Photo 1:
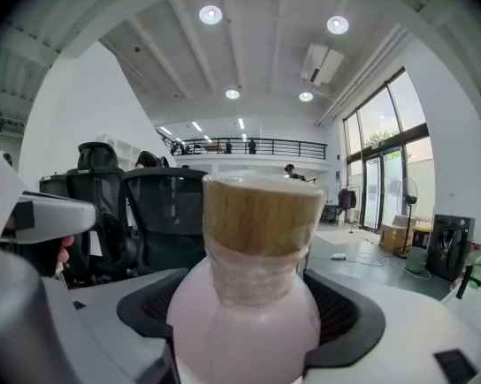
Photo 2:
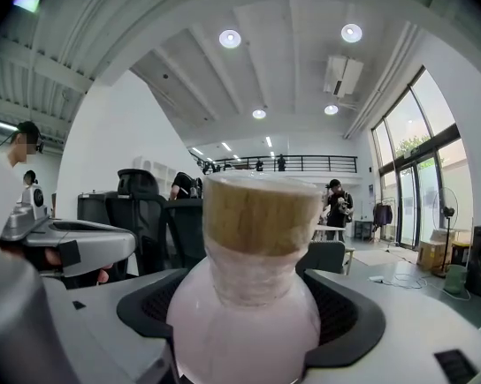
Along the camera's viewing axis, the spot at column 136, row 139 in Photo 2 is 2.17 m out.
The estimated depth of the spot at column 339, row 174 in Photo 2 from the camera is 4.50 m.
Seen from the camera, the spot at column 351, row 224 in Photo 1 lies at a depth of 3.63 m.
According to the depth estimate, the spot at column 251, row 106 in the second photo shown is 5.10 m from the camera.
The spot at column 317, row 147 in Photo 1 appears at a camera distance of 5.16 m.
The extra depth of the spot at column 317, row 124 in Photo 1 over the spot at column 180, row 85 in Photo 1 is 0.89 m.
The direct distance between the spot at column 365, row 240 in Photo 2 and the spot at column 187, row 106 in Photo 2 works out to 8.29 m.
